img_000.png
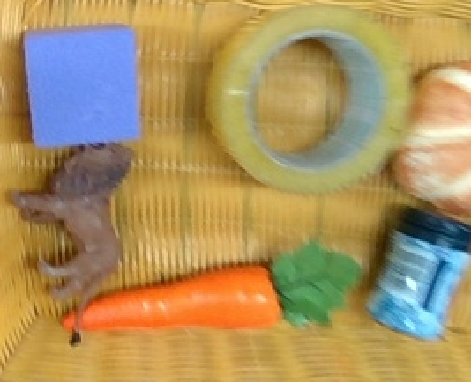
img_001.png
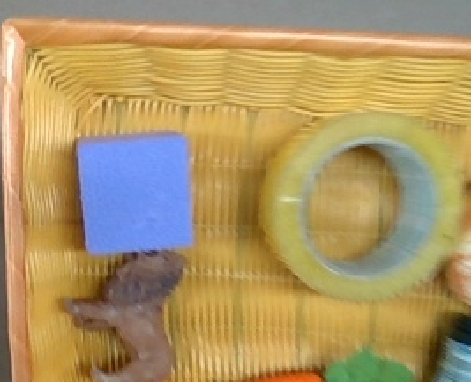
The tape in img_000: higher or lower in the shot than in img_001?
Higher

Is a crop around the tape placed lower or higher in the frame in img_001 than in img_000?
Lower

